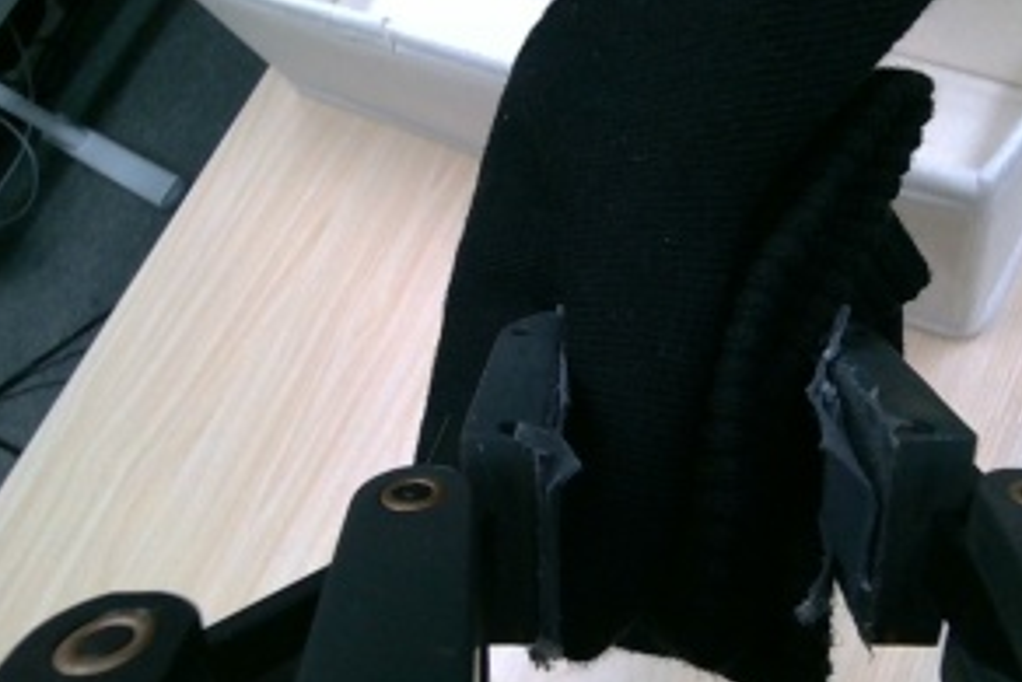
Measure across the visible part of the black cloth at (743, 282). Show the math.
True size ≈ 6.8 cm
Opposite edges: (470, 217), (898, 320)
Size in the image = √((898 − 470)² + (320 − 217)²) = 440 px
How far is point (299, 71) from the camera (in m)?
0.404
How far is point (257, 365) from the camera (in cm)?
39.0
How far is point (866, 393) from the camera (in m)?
0.082
